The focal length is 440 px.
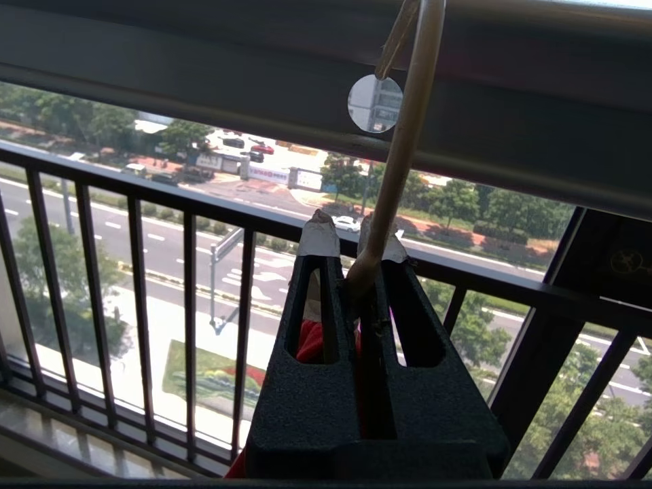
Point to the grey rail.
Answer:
(213,47)

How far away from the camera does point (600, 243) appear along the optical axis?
0.560 metres

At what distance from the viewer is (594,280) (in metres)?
0.581

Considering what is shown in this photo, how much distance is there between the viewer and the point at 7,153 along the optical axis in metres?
0.744

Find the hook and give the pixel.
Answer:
(410, 122)

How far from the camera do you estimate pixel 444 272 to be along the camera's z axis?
23.89 inches
